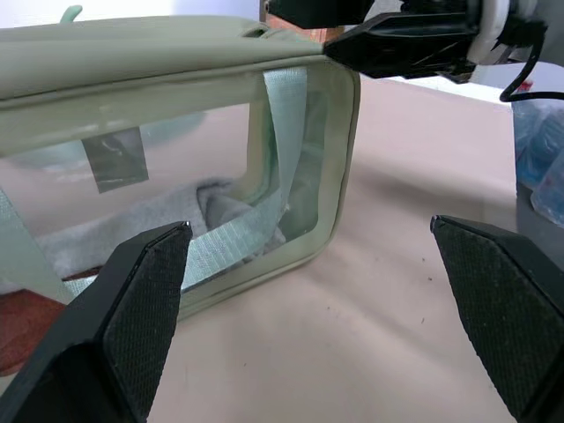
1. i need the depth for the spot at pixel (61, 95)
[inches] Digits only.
4.7
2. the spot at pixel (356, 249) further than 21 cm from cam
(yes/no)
Yes.
